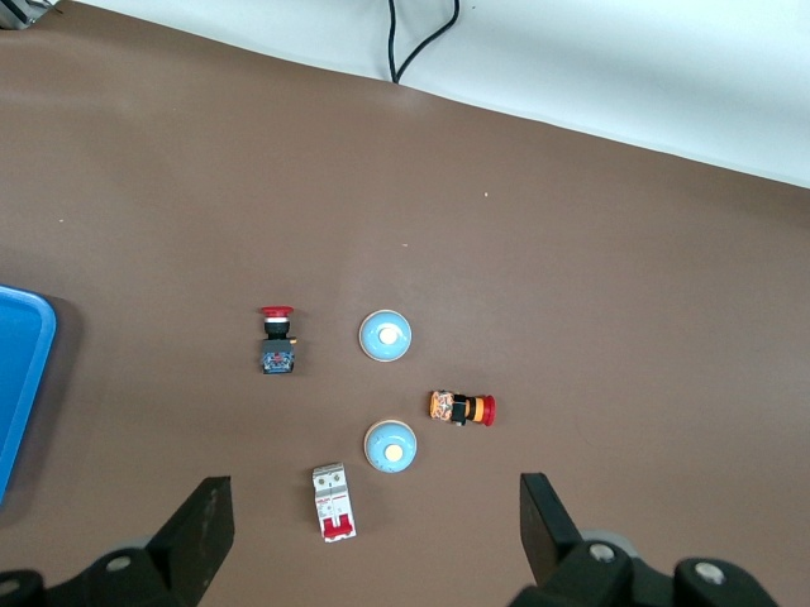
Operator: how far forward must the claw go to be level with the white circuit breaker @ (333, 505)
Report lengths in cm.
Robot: About 35.0 centimeters
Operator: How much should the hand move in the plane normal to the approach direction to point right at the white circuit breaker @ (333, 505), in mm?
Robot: Left by 67 millimeters, down by 201 millimeters
